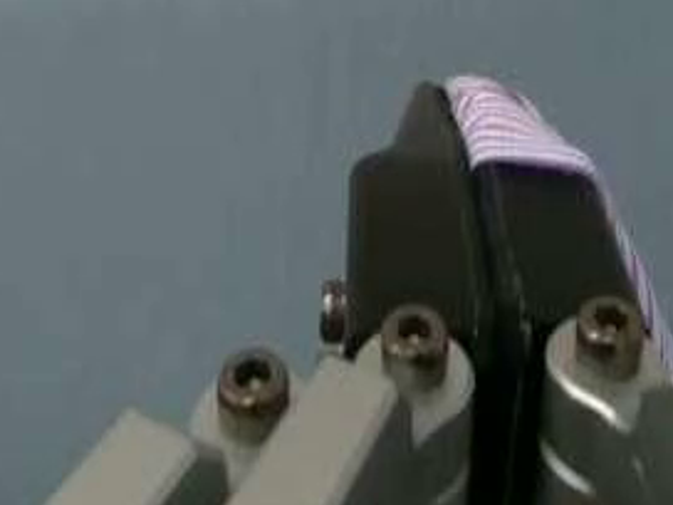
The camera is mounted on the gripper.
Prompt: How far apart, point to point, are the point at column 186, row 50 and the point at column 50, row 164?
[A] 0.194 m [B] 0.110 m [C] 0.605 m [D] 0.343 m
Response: B

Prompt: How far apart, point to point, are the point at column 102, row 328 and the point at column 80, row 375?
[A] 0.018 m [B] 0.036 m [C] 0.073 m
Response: B

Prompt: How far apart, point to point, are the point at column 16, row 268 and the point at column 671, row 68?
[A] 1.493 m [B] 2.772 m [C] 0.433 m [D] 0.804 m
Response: C

